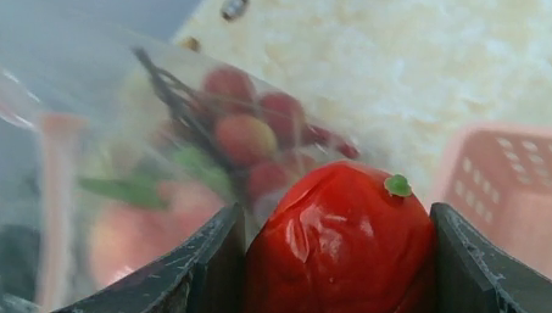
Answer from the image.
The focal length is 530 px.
the spot at pixel (394, 52) distance from viewpoint (centimeters) = 47
the spot at pixel (460, 195) camera range (centimeters) = 30
the spot at pixel (378, 291) distance to camera (centimeters) = 11
closer one (the spot at pixel (279, 269), the spot at pixel (389, 158)) = spot at pixel (279, 269)
